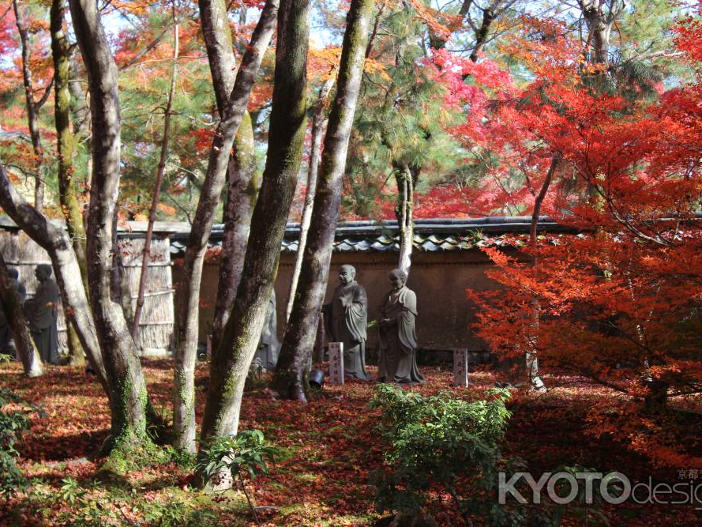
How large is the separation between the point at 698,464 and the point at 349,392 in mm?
5166

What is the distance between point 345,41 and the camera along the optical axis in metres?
9.23

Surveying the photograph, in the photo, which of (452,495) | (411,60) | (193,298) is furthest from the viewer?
(411,60)

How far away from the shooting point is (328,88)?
11.8m

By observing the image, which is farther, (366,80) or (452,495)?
(366,80)

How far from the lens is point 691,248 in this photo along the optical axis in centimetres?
634

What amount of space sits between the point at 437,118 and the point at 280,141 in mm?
8850

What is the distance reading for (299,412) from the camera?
9118 mm

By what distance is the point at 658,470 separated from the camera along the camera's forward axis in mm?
7161

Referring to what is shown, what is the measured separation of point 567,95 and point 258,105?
27.8ft

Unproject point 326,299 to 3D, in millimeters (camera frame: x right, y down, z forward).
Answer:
(-564, 820, 16680)

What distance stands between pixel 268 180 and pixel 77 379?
6672mm

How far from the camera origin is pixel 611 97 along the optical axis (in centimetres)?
1039

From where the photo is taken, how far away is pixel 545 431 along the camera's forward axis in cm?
839

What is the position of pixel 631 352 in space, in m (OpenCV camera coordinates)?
(2.69, 0.86, 6.89)

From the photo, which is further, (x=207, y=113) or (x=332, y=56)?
(x=207, y=113)

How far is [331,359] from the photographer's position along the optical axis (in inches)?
465

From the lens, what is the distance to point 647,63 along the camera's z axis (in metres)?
11.6

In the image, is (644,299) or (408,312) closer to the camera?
(644,299)

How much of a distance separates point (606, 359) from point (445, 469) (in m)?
2.67

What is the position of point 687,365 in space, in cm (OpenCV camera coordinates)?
(279, 84, 595)

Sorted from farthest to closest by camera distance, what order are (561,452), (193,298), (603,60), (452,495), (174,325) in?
1. (174,325)
2. (603,60)
3. (561,452)
4. (193,298)
5. (452,495)

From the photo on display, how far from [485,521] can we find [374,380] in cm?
662
